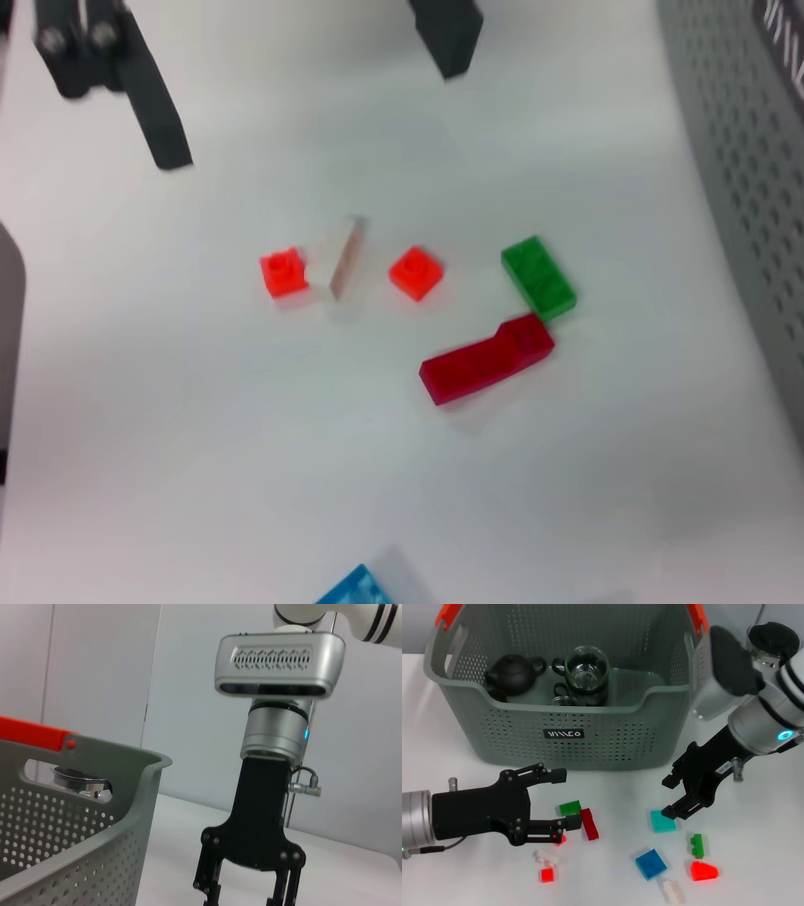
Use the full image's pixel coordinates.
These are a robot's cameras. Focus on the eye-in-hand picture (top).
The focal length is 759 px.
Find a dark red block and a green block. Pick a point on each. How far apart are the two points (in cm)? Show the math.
Dark red block: at (486, 357), depth ≈ 27.6 cm
Green block: at (539, 276), depth ≈ 28.8 cm
Offset in the image plane ≈ 3.7 cm
Depth offset = 28.8 - 27.6 = 1.2 cm
Straight-line distance = √(offset in the image plane² + depth offset²) = √(3.7² + 1.2²) = 3.9 cm
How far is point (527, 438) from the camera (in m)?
0.270
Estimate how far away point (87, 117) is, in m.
0.370
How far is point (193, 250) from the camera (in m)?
0.326
